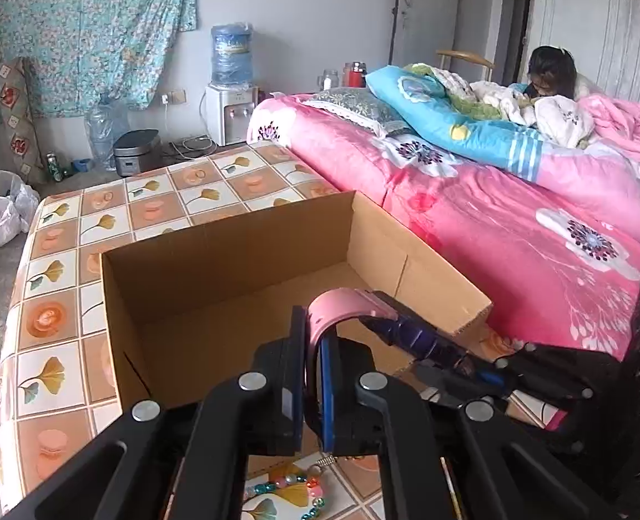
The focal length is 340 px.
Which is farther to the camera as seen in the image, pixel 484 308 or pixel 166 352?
pixel 166 352

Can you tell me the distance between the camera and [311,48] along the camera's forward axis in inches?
82.11

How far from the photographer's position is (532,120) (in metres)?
0.85

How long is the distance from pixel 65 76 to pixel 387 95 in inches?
71.52

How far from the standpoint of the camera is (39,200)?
1.30m

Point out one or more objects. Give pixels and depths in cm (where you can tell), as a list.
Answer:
- multicoloured bead bracelet (291,518)
- open cardboard box (222,301): 40.3 cm
- person (552,76): 99.9 cm
- water dispenser (230,101)

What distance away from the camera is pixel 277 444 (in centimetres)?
7.0

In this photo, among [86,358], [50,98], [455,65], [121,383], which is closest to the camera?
[121,383]

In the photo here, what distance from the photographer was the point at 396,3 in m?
2.14

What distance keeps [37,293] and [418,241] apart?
501 mm

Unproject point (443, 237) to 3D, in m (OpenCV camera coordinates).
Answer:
(0.191, -0.033, 0.505)

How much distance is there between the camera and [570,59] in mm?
983

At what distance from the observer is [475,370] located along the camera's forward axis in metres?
0.17

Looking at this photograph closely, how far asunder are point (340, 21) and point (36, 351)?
259.5 centimetres

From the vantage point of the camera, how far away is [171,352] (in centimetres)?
33.7

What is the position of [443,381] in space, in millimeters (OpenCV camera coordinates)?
(69, 69, 174)

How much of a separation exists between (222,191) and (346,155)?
26.6cm

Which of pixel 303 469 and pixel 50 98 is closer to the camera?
pixel 303 469
